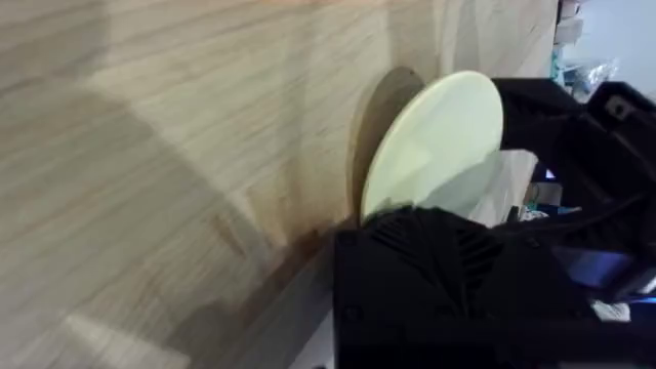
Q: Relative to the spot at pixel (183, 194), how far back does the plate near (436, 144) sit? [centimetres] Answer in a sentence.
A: The plate near (436, 144) is farther by 9.1 cm.
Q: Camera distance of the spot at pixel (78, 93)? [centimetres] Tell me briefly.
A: 7.7 cm.
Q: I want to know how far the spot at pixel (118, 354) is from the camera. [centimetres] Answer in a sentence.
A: The depth is 9.2 cm.
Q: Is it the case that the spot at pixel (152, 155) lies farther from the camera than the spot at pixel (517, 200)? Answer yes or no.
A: no
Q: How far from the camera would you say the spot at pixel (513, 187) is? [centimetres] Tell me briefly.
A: 62.9 cm.
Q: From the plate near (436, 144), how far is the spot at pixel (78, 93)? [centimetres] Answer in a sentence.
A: My estimate is 15.8 cm.
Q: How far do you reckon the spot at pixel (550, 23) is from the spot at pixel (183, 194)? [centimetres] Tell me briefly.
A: roughly 87.4 cm
